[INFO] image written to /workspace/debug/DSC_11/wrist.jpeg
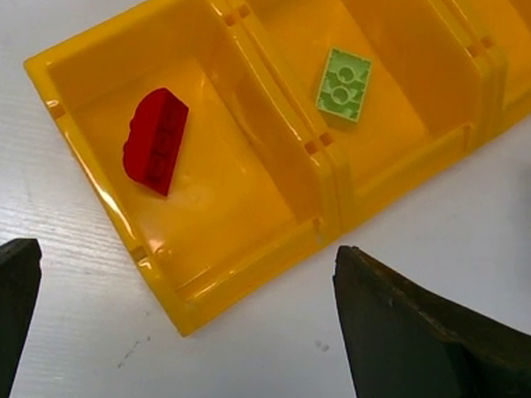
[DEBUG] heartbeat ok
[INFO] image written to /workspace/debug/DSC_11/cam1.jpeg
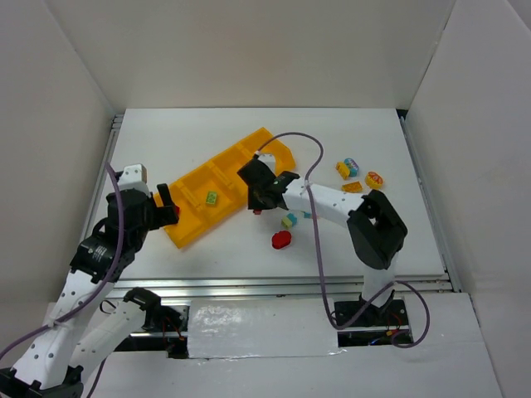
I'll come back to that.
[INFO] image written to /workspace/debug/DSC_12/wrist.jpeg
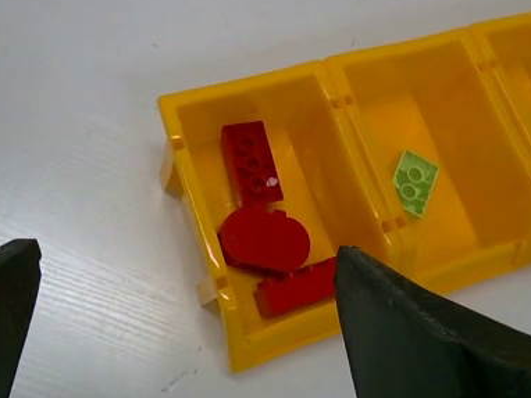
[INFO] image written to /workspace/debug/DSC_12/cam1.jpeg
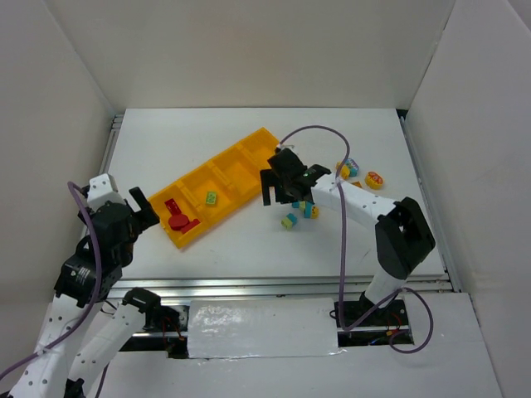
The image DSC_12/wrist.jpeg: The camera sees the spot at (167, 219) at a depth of 39.7 centimetres.
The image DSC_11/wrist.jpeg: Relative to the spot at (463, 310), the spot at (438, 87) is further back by 27.4 centimetres.
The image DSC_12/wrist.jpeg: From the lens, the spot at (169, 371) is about 36.9 centimetres away.
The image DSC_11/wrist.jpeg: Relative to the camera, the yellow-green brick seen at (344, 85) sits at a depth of 38.3 centimetres.
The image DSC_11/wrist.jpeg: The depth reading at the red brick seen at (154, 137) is 33.9 centimetres.
